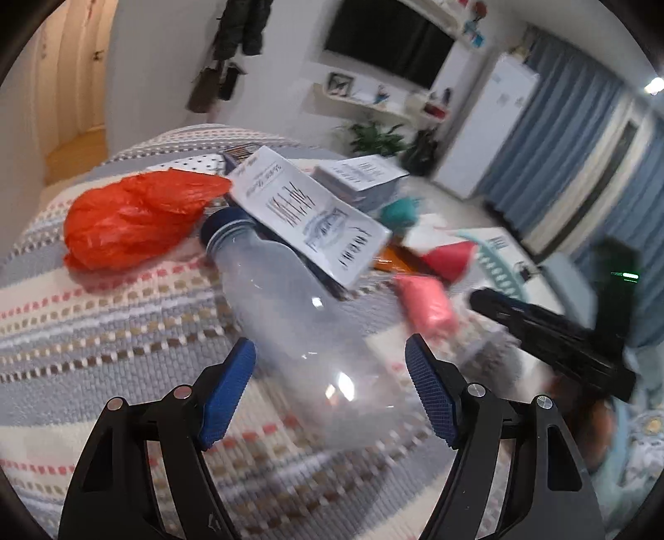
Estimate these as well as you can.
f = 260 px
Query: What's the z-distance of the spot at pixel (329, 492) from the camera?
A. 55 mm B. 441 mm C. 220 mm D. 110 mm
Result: D
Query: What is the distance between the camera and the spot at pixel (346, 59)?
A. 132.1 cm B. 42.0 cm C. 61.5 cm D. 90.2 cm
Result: A
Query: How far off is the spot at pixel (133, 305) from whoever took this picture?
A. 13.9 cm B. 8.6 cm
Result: A
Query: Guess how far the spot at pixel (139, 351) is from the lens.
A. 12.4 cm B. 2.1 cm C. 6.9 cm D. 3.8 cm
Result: A
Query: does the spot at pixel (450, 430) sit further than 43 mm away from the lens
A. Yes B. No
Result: A
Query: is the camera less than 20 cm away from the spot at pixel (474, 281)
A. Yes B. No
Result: B
